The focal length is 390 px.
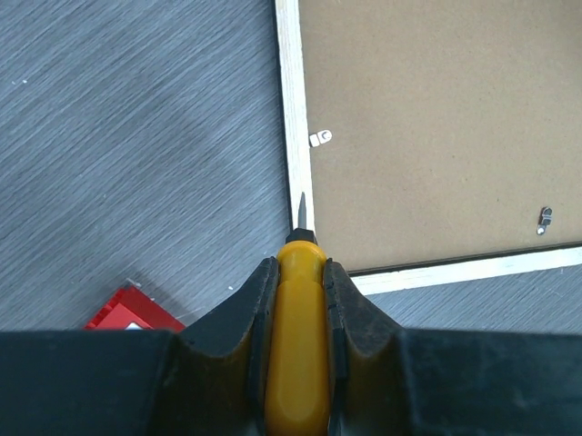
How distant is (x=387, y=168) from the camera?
28.1cm

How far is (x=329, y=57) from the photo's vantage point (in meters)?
0.26

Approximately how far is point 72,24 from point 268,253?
0.19 m

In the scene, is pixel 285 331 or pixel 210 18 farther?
pixel 210 18

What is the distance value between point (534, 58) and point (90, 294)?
1.184 ft

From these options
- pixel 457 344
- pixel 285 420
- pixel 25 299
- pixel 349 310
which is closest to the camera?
pixel 457 344

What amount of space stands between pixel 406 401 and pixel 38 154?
290mm

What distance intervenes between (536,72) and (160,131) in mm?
273

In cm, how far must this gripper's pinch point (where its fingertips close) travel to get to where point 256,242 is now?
14.0

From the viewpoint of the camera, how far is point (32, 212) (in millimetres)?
263

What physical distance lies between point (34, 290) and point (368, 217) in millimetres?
238

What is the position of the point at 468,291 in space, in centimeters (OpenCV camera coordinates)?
(14.6, 6.0, 31.6)

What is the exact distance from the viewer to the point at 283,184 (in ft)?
0.92

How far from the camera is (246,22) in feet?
0.85

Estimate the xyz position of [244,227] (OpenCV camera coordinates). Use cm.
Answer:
(-3.3, 0.7, 28.3)

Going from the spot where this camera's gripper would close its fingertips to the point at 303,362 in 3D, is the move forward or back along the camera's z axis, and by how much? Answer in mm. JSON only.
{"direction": "back", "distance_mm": 107}

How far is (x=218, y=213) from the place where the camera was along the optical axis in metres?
0.28

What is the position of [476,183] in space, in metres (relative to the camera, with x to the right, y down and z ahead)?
(0.141, -0.026, 0.291)

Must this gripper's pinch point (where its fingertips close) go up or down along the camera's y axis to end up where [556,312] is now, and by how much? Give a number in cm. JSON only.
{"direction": "down", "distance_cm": 6.4}

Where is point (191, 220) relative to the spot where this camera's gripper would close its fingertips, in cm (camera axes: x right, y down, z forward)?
(-7.2, -1.7, 12.9)

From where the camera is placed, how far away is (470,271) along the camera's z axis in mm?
302

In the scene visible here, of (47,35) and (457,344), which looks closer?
(457,344)

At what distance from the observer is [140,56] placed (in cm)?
25.4

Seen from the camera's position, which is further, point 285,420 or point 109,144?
point 109,144

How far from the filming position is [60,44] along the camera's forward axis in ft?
0.81

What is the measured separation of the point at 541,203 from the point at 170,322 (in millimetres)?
296

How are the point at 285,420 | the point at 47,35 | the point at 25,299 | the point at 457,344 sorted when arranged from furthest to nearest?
the point at 25,299 → the point at 47,35 → the point at 285,420 → the point at 457,344
